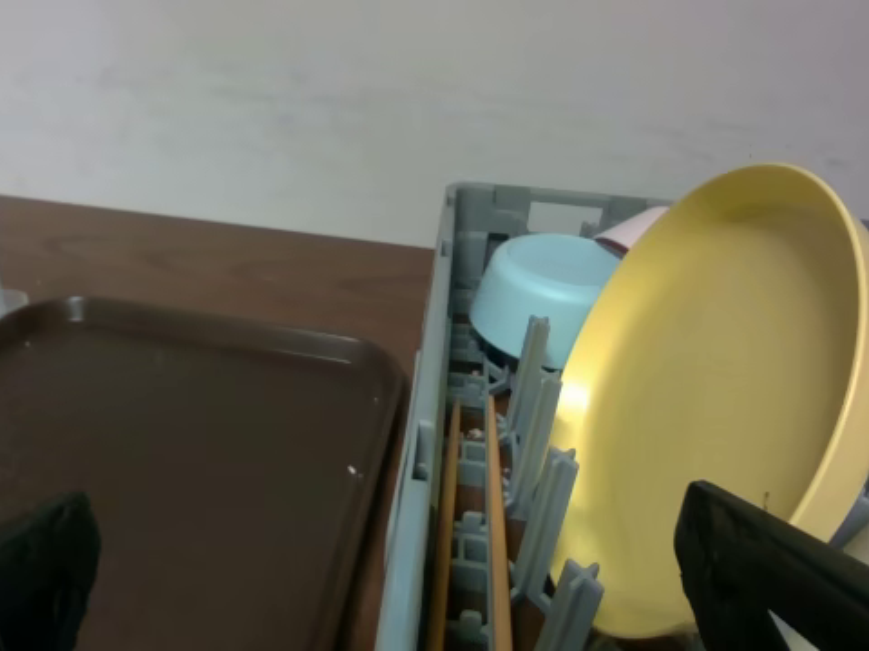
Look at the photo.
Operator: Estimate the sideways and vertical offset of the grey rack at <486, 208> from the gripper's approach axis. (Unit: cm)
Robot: Move 8.7 centimetres right and 4.2 centimetres down.
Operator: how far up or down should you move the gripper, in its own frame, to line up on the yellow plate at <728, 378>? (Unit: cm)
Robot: Move 3.9 centimetres down.
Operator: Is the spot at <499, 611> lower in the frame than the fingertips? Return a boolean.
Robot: True.
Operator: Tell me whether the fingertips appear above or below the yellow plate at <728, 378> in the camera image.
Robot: In the camera image, the fingertips are below the yellow plate at <728, 378>.
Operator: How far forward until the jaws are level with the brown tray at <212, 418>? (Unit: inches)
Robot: It's 9.3 inches.
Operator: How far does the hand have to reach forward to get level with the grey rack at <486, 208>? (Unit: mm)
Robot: 399 millimetres more.
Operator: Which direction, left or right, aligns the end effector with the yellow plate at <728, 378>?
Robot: Right.
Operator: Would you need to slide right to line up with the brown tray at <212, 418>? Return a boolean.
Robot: False
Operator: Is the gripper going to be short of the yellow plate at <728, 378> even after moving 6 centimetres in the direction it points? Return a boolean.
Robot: True
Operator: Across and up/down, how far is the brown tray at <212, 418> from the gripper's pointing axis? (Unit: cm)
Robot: You'd move 10.2 centimetres left and 13.5 centimetres down.
